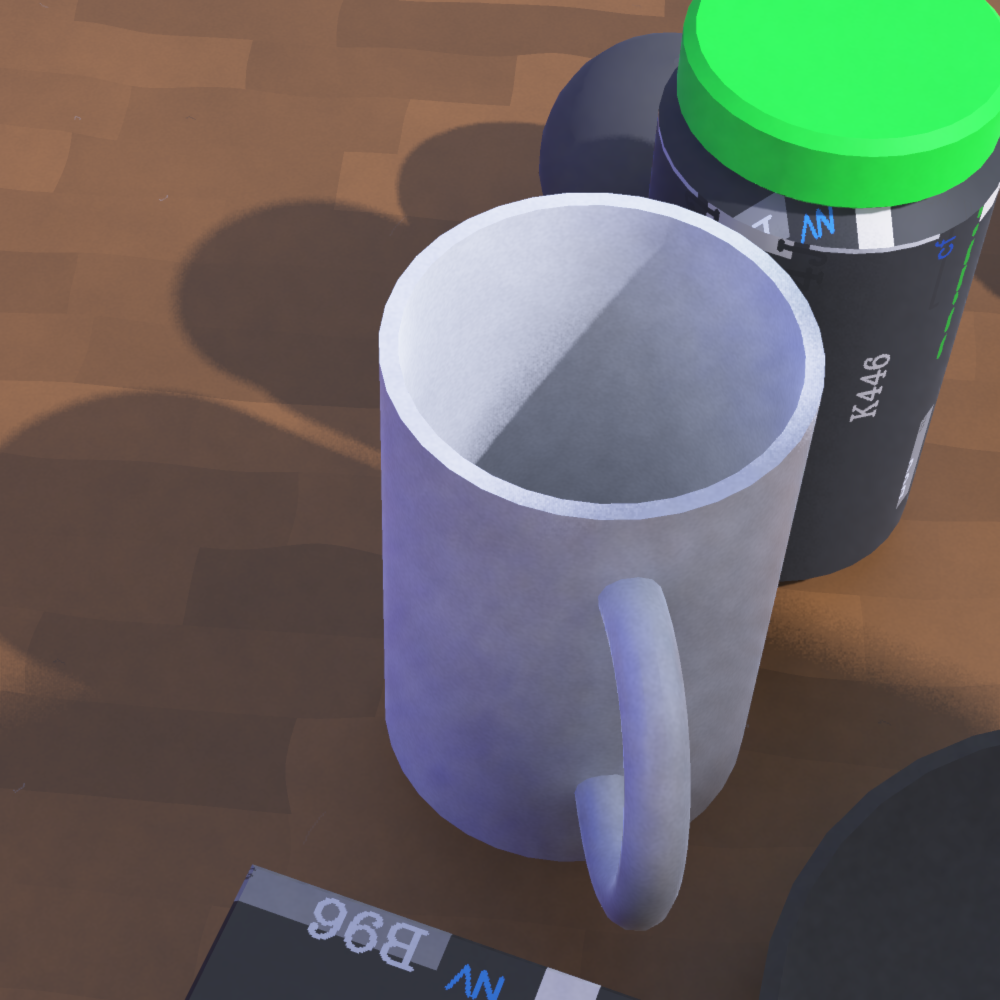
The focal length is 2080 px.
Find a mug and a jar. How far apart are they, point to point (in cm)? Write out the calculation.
Mug: pixel (536, 587), depth ≈ 31.7 cm
Jar: pixel (847, 213), depth ≈ 34.3 cm
Offset across the image ≈ 8.0 cm
Depth offset = 34.3 − 31.7 = 2.6 cm
Straight-line distance = √(offset across the image² + depth offset²) = √(8.0² + 2.6²) = 8.4 cm
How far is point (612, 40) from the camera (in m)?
0.53
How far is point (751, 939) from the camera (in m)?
0.37
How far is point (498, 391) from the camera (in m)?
0.37
